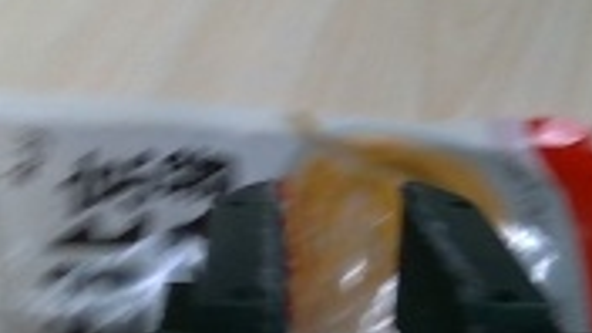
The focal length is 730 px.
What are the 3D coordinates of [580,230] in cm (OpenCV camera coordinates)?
(6.2, 1.4, 16.2)

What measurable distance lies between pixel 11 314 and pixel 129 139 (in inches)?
1.81

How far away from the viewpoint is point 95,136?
15.9 centimetres

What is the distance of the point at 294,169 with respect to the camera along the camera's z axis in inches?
6.20

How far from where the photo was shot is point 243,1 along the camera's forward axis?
0.201 metres

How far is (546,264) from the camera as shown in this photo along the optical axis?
0.156 m

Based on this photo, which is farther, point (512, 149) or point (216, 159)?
point (512, 149)

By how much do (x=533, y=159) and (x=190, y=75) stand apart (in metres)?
0.086

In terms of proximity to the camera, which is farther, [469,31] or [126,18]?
[469,31]

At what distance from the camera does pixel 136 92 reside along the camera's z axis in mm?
180

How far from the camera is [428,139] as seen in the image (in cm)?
17.6

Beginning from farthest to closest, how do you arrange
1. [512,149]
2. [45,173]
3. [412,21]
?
[412,21] → [512,149] → [45,173]

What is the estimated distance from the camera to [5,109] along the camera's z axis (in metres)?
0.168

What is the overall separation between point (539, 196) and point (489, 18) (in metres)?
0.071

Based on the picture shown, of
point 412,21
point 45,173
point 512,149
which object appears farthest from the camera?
point 412,21

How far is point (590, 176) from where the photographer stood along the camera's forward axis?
0.568 feet

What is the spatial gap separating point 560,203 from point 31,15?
13.7cm

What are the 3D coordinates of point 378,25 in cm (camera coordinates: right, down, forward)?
(2.3, -3.9, 20.6)

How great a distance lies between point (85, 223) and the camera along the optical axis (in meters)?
0.142

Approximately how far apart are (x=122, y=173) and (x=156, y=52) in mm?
48

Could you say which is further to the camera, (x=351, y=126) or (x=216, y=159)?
(x=351, y=126)

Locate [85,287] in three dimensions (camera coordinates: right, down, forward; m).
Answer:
(-0.039, 0.023, 0.134)
